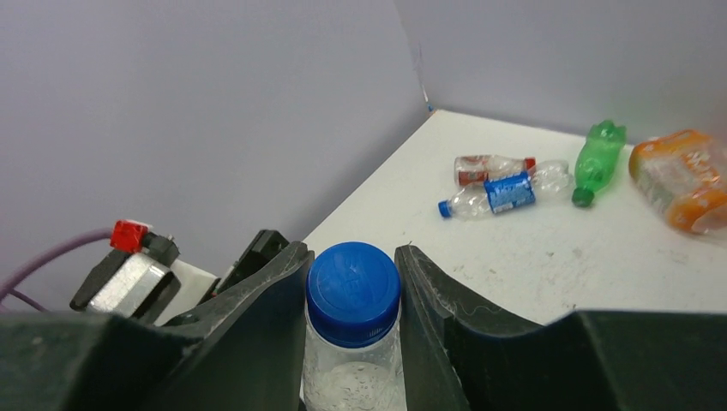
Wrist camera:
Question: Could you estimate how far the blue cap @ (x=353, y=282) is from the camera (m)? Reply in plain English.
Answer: Measured from the camera, the blue cap @ (x=353, y=282) is 0.111 m away.

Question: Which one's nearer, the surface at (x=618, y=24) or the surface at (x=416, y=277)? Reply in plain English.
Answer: In the depth comparison of the surface at (x=618, y=24) and the surface at (x=416, y=277), the closer one is the surface at (x=416, y=277).

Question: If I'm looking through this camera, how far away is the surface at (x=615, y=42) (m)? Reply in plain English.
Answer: Measured from the camera, the surface at (x=615, y=42) is 0.577 m away.

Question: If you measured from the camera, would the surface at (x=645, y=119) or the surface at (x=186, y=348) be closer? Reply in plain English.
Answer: Between the surface at (x=645, y=119) and the surface at (x=186, y=348), the one more in the foreground is the surface at (x=186, y=348).

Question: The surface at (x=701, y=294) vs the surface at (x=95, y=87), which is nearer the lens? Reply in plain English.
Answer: Of the surface at (x=701, y=294) and the surface at (x=95, y=87), the camera is closer to the surface at (x=701, y=294).

